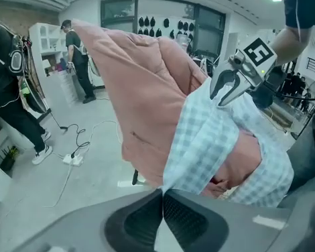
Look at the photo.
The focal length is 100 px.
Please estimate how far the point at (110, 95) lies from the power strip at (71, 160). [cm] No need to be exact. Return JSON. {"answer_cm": 92}
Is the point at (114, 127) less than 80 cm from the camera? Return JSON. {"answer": false}
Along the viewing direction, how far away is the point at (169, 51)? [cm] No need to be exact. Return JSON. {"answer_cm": 57}
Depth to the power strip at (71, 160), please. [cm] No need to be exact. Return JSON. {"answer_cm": 75}
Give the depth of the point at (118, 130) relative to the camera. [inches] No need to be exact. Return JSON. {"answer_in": 46}
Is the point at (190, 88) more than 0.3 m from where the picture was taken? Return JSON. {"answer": true}
